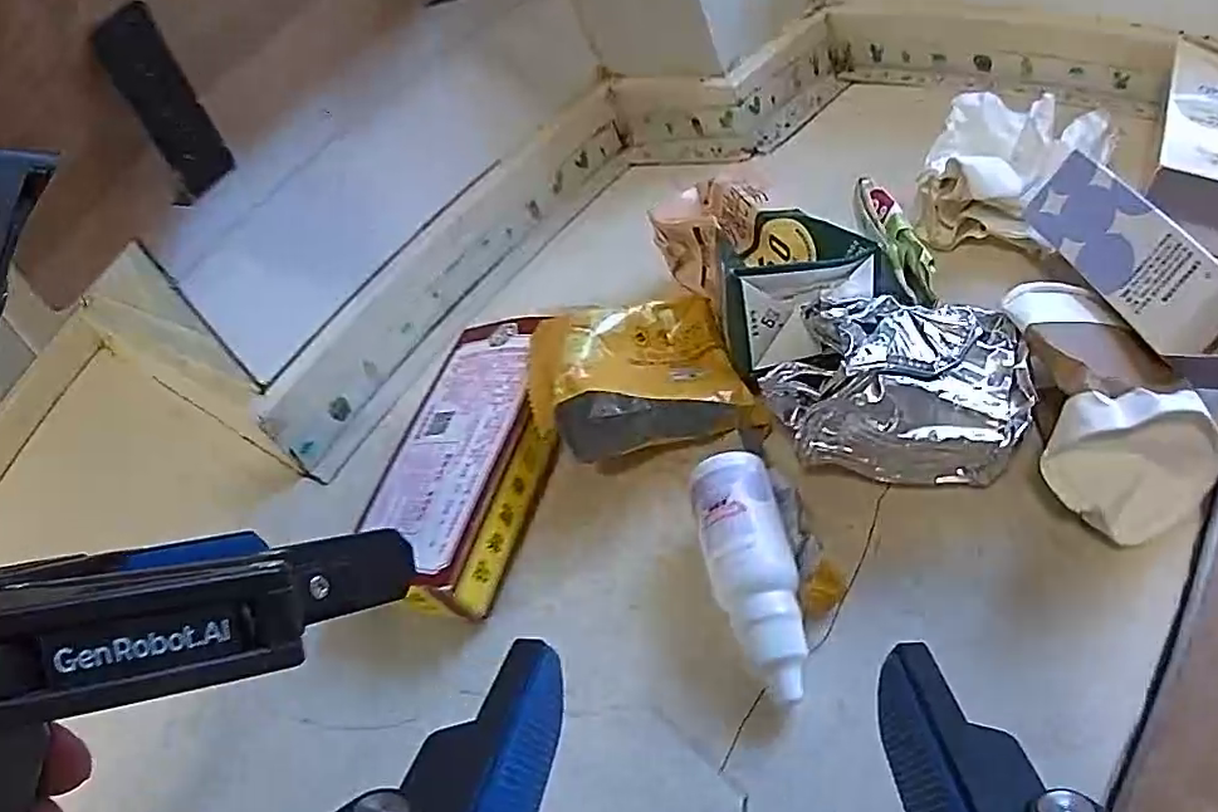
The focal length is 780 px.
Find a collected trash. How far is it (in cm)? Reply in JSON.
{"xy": [908, 397], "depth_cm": 20.4}
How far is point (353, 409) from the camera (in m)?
0.330
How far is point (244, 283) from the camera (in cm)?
29.3
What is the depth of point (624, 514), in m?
0.244
